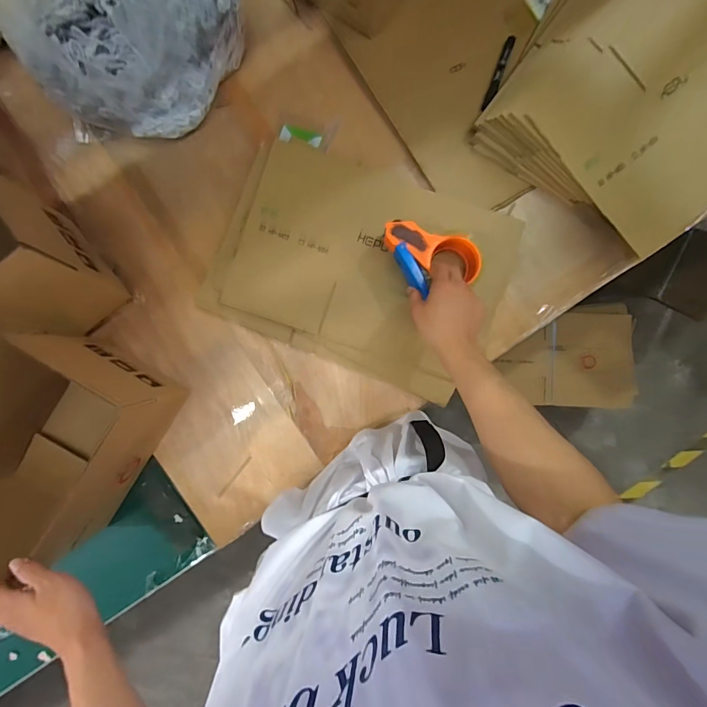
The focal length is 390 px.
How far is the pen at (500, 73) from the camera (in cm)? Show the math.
Edges: (512, 35), (484, 110)
Physical size across the view: about 13.3 cm
Size in pixels = sqrt((512 - 484)^2 + (110 - 35)^2) = 80 px
Depth = focal length * physical size / size in pixels = 390 * 13.3 / 80 = 64.8 cm
